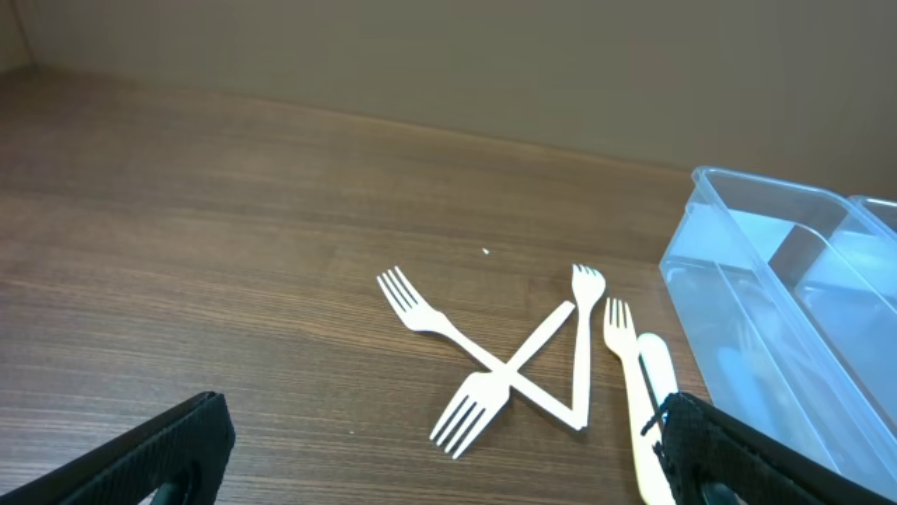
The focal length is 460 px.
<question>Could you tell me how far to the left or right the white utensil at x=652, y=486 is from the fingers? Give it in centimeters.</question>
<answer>Right 11.3 cm.</answer>
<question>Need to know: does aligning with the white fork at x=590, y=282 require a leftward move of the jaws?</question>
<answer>Nope.</answer>
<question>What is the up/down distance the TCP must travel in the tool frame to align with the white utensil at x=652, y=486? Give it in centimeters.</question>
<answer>Down 15.3 cm.</answer>
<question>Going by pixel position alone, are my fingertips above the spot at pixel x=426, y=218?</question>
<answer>Nope.</answer>
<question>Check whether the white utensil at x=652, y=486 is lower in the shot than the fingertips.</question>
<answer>Yep.</answer>
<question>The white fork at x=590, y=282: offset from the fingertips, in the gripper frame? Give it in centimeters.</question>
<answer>Right 11.7 cm, down 11.5 cm, forward 25.6 cm.</answer>
